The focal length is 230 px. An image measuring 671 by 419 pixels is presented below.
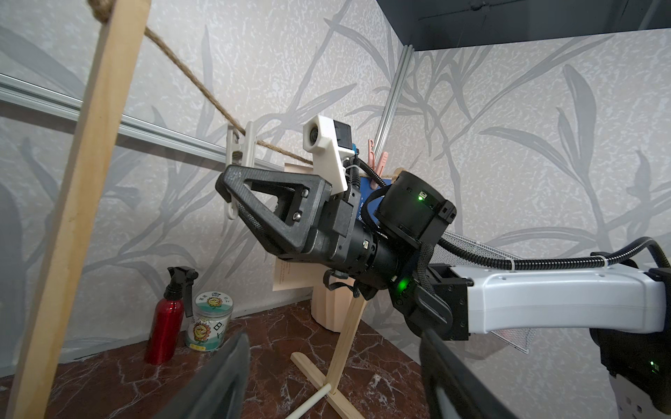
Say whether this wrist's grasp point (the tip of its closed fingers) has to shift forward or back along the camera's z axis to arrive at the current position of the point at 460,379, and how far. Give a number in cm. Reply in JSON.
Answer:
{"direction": "back", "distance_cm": 2.8}

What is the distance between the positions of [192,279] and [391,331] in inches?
27.08

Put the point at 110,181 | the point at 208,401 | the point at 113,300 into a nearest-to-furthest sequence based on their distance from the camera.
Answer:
the point at 208,401
the point at 110,181
the point at 113,300

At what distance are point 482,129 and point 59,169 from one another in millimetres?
977

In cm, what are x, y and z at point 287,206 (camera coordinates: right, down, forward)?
(-4.5, -0.2, 22.4)

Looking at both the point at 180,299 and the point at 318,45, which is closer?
the point at 180,299

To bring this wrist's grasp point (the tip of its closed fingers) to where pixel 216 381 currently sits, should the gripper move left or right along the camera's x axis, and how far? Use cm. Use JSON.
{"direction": "left", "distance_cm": 3.5}

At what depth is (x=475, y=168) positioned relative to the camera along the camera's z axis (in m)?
0.74

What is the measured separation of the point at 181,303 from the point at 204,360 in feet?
0.43

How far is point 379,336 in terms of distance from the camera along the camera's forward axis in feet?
2.53

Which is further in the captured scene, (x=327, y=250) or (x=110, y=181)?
(x=110, y=181)

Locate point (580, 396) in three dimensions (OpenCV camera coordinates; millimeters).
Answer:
(577, 412, 547)

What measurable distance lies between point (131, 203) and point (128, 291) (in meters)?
0.17

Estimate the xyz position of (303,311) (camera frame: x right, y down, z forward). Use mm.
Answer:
(-99, 313, 759)

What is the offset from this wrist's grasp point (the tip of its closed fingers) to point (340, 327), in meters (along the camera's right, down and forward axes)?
(0.019, 0.284, 0.606)

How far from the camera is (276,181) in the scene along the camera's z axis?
191 mm

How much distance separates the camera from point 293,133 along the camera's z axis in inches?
25.71

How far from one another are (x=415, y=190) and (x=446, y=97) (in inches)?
28.78

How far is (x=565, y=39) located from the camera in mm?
630

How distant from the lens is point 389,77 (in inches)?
34.97

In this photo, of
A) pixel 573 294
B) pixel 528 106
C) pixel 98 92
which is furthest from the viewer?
pixel 528 106

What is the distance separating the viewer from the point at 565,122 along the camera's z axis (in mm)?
617

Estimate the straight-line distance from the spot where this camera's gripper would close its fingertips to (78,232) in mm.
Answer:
140

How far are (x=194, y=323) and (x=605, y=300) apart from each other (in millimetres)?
629

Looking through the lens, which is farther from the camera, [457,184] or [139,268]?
[457,184]

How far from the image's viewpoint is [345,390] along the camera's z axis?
0.52 meters

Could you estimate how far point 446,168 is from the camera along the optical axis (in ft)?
2.59
